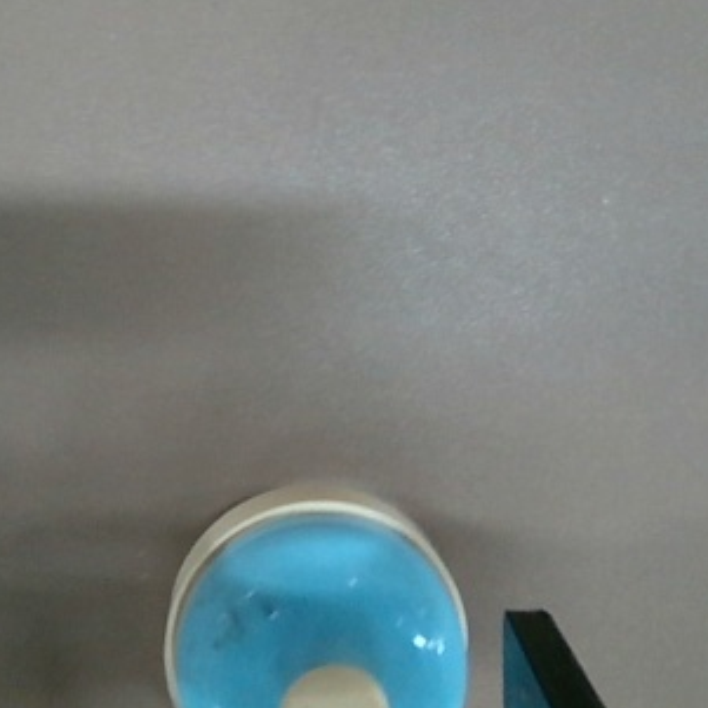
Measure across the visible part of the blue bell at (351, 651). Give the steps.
True size ~ 5.9 cm
Edge pixels: (165, 651), (466, 651)
Apparent size = 466 - 165 = 301 px
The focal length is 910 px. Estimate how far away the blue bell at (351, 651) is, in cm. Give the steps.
Distance = focal length * true size / apparent size = 910 * 5.9 / 301 = 17.8 cm
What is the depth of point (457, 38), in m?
0.20
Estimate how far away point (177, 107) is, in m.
0.19
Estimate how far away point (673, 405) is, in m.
0.20
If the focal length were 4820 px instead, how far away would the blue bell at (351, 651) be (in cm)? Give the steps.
Distance = focal length * true size / apparent size = 4820 * 5.9 / 301 = 94.5 cm
